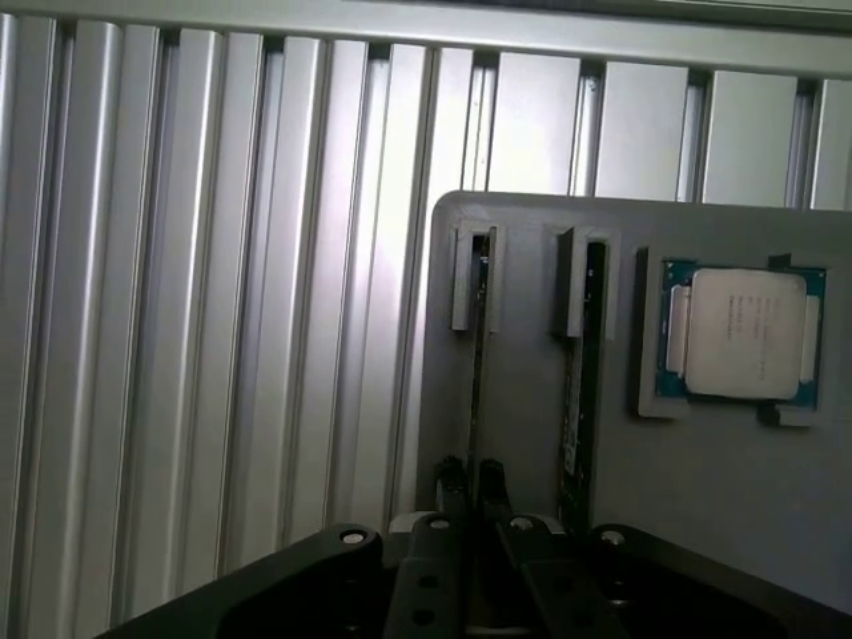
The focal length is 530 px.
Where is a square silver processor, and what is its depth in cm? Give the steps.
Pixel: (747, 313)
Opposite edges: (740, 396), (751, 270)
Size in pixels = √((751 − 740)² + (396 − 270)²) = 126 px
True size ≈ 4.1 cm
Depth = focal length × true size / size in pixels = 530 × 4.1 / 126 = 17.2 cm
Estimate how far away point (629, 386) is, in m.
0.182
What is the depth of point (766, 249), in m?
0.180
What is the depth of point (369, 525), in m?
0.197
